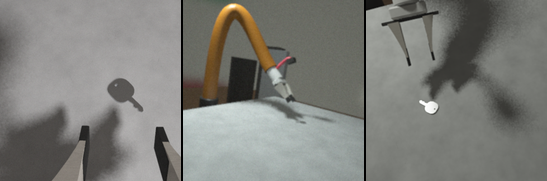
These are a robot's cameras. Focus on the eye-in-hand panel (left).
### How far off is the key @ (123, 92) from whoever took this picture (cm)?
The depth is 26.4 centimeters.

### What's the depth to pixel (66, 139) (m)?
Close to 0.246 meters.

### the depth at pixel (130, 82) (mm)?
About 273 millimeters.

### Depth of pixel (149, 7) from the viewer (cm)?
Somewhere near 32.1 centimeters.

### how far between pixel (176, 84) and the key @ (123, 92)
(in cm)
Around 6.6 centimeters, point to point.

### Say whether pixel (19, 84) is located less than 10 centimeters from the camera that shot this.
no

